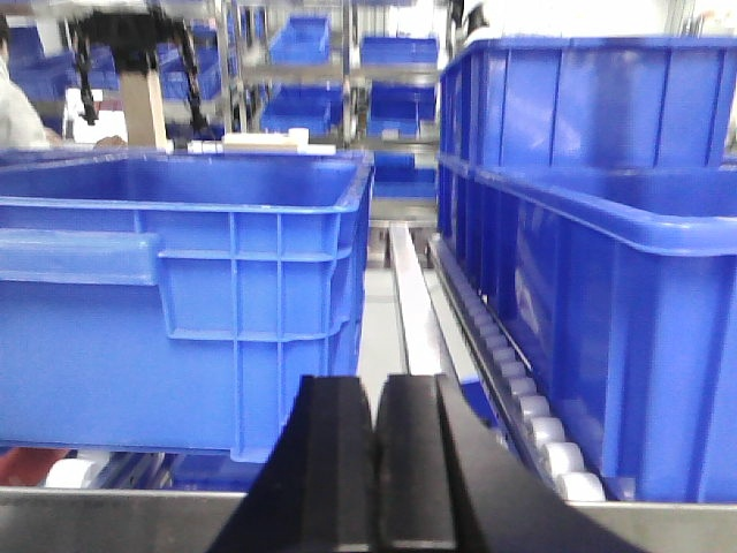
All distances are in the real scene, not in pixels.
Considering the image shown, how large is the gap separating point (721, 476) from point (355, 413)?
11.96 inches

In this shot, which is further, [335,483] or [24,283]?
[24,283]

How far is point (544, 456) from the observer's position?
15.54 inches

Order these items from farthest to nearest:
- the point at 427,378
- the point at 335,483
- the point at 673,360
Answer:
the point at 673,360
the point at 427,378
the point at 335,483

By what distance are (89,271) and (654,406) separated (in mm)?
309

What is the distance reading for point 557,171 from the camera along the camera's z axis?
68.3 centimetres

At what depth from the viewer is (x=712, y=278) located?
27.8 cm

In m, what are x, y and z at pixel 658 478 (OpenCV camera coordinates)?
(0.160, 0.122, 0.317)

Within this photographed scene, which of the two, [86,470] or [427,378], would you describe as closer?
[427,378]

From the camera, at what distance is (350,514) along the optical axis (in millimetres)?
72

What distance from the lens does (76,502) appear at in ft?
1.057

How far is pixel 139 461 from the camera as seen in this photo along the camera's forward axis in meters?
0.402

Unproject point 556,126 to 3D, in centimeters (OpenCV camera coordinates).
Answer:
(23.8, -16.7, 72.2)

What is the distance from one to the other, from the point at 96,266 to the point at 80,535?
0.154m

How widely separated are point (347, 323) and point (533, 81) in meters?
0.483

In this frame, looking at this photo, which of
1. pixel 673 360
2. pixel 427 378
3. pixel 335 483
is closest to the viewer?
pixel 335 483

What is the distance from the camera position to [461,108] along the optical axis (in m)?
0.811

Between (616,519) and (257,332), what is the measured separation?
0.753 ft

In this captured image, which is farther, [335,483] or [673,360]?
[673,360]

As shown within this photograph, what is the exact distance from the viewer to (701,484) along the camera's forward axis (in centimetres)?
31.1

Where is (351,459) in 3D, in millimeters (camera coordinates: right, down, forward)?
(-2, 30, 85)

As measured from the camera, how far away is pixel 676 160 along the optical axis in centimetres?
73.3

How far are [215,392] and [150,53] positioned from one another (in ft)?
4.251
